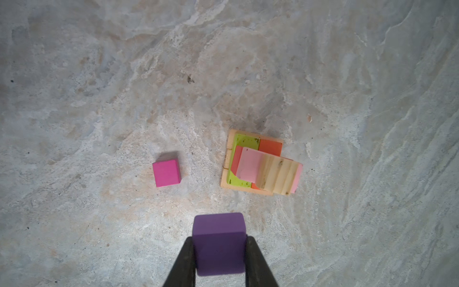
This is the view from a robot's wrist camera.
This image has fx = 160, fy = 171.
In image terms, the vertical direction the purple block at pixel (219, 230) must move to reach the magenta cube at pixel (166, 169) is up.
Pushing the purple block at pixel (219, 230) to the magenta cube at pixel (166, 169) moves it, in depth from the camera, farther
